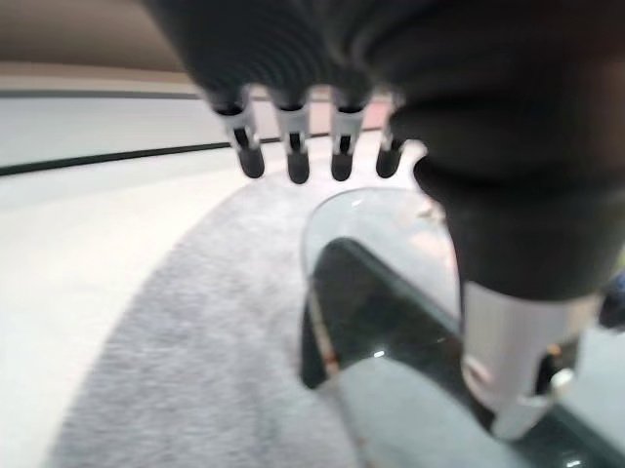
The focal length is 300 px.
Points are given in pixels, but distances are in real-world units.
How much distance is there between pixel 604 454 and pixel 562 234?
0.41 meters

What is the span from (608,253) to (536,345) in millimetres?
43

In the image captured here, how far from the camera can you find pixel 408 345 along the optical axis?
0.35m

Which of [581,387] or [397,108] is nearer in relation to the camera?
[397,108]

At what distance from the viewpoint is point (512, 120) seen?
0.130ft

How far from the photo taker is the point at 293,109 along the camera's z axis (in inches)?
4.89

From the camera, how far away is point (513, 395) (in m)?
0.09

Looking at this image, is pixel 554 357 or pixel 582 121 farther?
pixel 554 357

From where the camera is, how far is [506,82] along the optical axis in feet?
0.12

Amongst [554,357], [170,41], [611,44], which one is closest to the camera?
[611,44]

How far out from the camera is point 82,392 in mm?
532

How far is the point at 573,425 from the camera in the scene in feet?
1.04

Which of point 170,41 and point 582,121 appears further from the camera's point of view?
point 170,41

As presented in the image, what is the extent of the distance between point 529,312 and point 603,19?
0.200 feet

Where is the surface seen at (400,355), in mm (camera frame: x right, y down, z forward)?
(92, 118, 340)

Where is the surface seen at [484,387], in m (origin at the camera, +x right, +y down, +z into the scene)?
(0.050, 0.041, 0.091)

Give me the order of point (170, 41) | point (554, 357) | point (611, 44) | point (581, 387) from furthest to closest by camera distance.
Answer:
1. point (581, 387)
2. point (554, 357)
3. point (170, 41)
4. point (611, 44)

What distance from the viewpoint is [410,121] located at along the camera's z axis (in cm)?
5.0

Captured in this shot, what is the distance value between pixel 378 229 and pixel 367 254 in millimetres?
76

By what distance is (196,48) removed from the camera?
0.06 meters

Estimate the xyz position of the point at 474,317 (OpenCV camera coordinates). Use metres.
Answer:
(0.037, 0.016, 0.073)

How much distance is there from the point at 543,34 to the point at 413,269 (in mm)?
446

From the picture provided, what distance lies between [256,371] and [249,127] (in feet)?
2.00
